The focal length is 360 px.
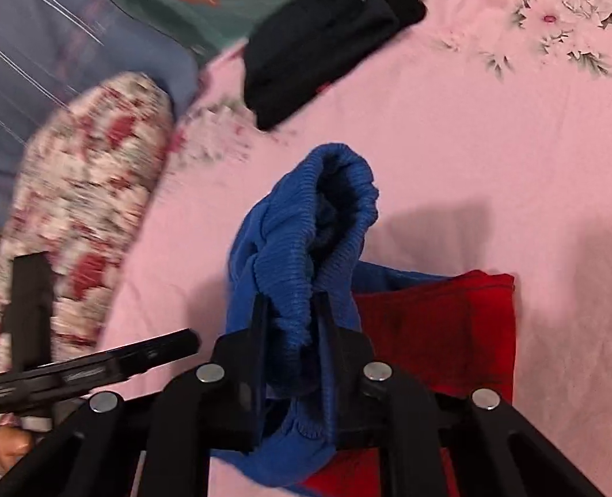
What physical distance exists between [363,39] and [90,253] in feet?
1.676

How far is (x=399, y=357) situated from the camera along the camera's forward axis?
0.191 m

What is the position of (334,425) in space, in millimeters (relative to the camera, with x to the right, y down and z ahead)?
(6, 39, 70)

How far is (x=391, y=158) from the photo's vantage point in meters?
0.322

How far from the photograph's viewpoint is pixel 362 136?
0.359 metres

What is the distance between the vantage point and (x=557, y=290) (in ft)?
0.600

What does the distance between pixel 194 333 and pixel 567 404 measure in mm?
243

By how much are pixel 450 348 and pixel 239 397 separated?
14.1cm

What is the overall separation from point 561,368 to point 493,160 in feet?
0.561

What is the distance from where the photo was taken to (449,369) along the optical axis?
0.176 meters

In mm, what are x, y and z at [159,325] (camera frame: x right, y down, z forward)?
(-184, 100, 416)

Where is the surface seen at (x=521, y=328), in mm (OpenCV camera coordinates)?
(135, 53, 188)

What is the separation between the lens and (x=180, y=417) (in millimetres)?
65

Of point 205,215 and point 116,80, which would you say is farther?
point 116,80

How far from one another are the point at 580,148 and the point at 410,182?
15.4 cm

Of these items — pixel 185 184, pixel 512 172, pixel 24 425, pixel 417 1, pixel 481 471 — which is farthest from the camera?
pixel 185 184

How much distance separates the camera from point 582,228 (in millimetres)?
186

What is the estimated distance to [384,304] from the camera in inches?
8.37

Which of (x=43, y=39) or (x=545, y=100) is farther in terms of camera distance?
(x=43, y=39)

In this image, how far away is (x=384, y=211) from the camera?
300mm

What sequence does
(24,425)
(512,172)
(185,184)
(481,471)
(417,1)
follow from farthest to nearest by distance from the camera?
(185,184) → (417,1) → (512,172) → (24,425) → (481,471)

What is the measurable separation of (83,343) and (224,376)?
50.9 centimetres

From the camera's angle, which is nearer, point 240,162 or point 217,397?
point 217,397
